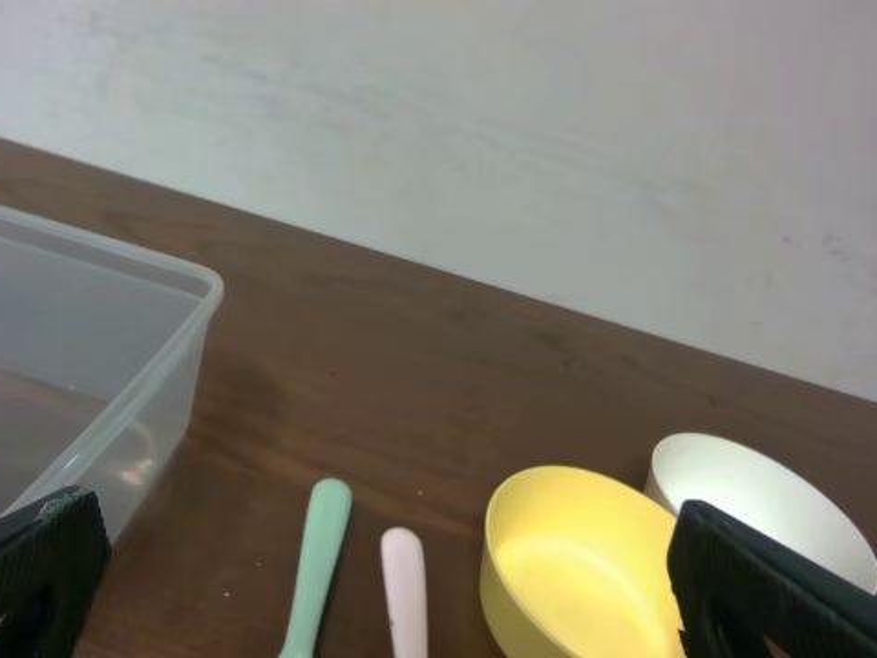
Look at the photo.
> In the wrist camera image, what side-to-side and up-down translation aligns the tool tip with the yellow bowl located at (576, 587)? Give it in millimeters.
It needs 104 millimeters to the right and 184 millimeters down.
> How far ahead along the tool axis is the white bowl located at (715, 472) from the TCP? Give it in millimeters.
241 millimeters.
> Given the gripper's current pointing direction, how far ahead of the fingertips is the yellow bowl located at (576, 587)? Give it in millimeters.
Still 156 millimeters.
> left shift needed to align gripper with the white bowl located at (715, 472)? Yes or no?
no
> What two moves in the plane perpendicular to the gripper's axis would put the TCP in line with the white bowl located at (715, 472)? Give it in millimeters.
The in-plane displacement from the gripper axis to the white bowl located at (715, 472) amounts to 219 millimeters to the right and 176 millimeters down.
